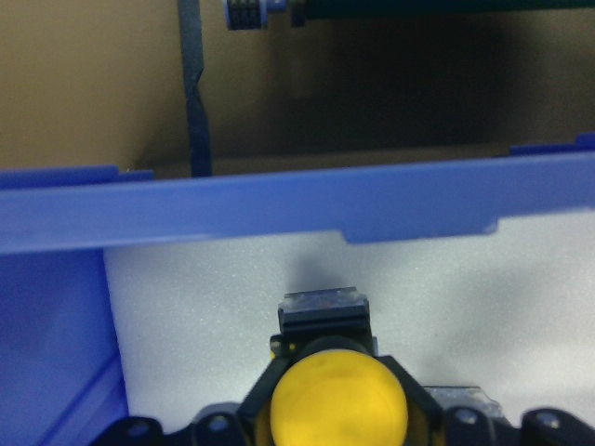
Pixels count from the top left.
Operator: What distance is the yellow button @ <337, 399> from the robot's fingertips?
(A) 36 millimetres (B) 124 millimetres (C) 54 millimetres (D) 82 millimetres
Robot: A
